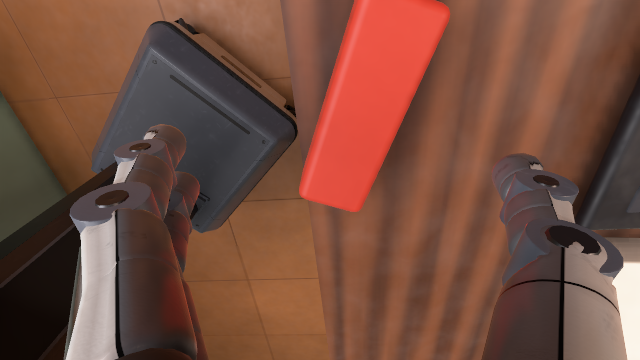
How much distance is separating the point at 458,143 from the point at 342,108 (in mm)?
131

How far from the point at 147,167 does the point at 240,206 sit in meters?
1.230

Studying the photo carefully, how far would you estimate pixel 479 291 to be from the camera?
0.375 m

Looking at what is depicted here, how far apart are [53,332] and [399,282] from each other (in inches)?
23.24

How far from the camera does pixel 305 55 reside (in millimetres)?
239

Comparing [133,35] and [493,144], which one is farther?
[133,35]

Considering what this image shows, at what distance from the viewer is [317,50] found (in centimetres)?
23.7

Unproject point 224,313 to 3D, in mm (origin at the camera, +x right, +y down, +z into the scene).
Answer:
(-558, 779, 1683)

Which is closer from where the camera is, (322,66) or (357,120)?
(357,120)

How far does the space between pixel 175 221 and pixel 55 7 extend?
1253 millimetres

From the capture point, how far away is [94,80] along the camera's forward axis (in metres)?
1.021

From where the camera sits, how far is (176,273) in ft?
0.197

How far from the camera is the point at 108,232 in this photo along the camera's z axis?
0.063 meters

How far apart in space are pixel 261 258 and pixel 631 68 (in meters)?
1.405

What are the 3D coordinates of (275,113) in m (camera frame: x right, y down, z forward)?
(-0.130, -0.195, 0.845)

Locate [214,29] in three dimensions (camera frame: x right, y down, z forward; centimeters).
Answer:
(-33.6, -48.0, 91.9)

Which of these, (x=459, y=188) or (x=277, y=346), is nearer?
(x=459, y=188)

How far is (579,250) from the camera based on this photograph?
0.069m

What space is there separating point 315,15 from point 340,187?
0.137 m

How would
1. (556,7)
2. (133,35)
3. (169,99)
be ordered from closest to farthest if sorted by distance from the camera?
(556,7) → (169,99) → (133,35)

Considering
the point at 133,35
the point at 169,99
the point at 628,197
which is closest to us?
the point at 628,197

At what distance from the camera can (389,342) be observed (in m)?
0.443

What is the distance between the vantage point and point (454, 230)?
32.6cm
